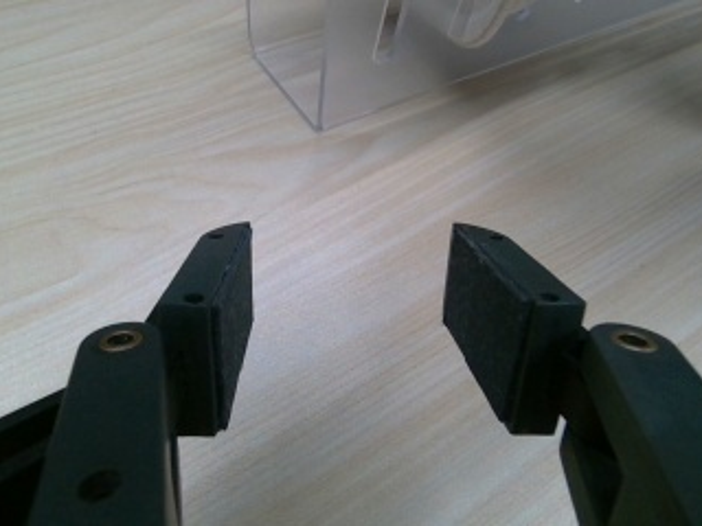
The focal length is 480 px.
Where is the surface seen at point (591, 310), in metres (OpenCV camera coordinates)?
(0.085, 0.017, 0.173)

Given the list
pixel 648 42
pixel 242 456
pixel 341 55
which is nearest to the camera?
pixel 242 456

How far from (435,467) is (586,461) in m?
0.074

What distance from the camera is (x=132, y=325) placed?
0.244ft

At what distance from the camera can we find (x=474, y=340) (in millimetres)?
93

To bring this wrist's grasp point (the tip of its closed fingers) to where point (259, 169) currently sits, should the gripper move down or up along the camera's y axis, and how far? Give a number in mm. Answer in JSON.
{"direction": "up", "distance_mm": 39}

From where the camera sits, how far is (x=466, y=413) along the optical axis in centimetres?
14.7

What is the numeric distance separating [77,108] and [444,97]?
16.4 cm

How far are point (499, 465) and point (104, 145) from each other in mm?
183

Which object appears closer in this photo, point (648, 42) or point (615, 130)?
point (615, 130)

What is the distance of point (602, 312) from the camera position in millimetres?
174

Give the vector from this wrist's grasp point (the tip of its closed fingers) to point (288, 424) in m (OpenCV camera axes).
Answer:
(-0.021, 0.045, 0.026)

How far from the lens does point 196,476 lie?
12.7 cm

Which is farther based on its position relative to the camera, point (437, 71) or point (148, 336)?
point (437, 71)

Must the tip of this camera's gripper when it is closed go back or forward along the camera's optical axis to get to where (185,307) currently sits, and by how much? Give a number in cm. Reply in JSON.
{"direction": "back", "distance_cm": 3.8}

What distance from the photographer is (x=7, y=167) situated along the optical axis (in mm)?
174

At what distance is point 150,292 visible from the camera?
6.05 inches

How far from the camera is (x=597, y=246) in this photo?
0.190 m

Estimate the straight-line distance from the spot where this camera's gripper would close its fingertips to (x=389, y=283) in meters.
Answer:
0.057

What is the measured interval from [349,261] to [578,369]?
0.341 ft

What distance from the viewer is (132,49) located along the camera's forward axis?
0.221 metres

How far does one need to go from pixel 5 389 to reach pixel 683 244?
24.5 centimetres

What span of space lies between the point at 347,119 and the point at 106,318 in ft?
0.414

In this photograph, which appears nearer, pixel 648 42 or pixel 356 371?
pixel 356 371

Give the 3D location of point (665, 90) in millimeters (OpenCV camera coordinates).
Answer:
(161, -88, 253)

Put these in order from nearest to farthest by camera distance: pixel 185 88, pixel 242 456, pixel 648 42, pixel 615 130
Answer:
1. pixel 242 456
2. pixel 185 88
3. pixel 615 130
4. pixel 648 42

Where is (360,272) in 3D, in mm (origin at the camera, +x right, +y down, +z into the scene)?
(3, 3, 169)
